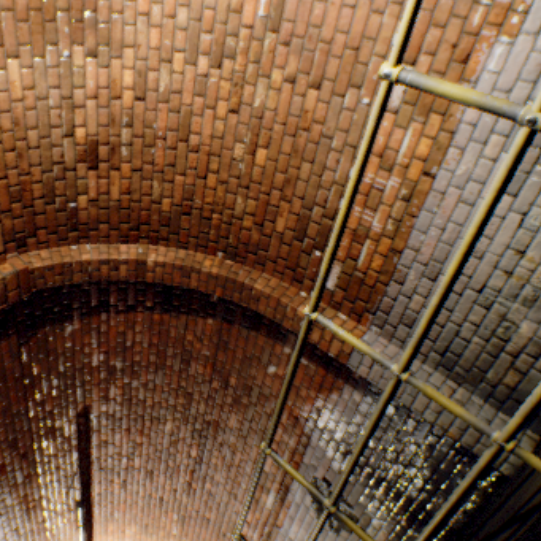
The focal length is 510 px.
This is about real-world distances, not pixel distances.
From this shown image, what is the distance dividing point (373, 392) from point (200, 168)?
2.42 m

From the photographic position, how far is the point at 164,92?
379 cm

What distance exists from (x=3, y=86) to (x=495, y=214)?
3391 mm

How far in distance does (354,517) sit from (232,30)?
470cm

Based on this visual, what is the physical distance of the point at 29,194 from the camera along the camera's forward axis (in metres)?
3.91

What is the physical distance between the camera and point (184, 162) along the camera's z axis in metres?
4.17

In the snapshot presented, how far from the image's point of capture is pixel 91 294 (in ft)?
16.0

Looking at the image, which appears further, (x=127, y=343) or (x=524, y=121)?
(x=127, y=343)

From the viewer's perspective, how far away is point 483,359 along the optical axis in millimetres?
3912

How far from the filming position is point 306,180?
159 inches

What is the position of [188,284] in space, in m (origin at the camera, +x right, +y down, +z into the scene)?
(-0.80, 0.13, 4.70)

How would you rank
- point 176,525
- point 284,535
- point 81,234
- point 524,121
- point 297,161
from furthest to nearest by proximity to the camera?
point 176,525
point 284,535
point 81,234
point 297,161
point 524,121

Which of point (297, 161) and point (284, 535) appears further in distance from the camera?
point (284, 535)

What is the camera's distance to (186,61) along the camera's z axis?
366 centimetres

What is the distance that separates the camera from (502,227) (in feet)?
11.3

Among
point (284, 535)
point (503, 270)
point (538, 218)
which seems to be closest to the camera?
point (538, 218)

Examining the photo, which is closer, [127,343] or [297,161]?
[297,161]

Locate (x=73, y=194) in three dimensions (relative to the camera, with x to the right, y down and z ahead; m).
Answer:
(-1.71, -0.66, 4.12)

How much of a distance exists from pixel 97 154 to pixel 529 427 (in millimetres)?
3740

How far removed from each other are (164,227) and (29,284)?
131 centimetres

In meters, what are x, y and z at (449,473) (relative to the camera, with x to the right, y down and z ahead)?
(1.37, 1.62, 4.53)

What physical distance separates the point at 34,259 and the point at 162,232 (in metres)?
1.18

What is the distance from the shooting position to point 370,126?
82.8 inches
